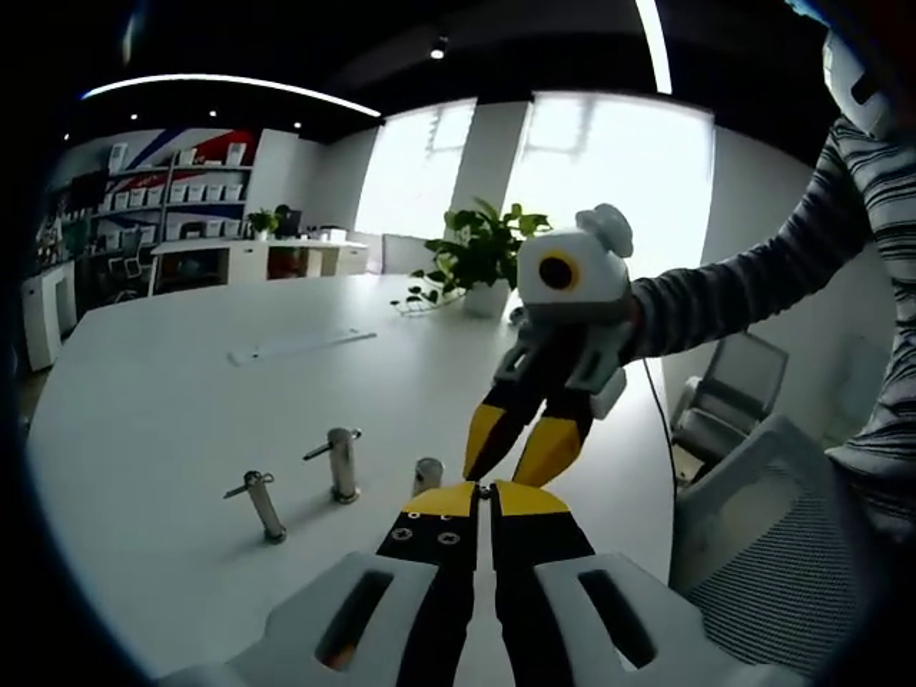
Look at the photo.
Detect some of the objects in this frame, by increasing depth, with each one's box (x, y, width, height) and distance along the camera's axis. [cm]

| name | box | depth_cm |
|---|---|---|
| white plastic strip | [229, 328, 147, 38] | 45.6 |
| potted green plant | [405, 199, 146, 119] | 83.2 |
| gray office chair | [382, 233, 55, 42] | 168.3 |
| potted green plant | [246, 208, 33, 32] | 232.5 |

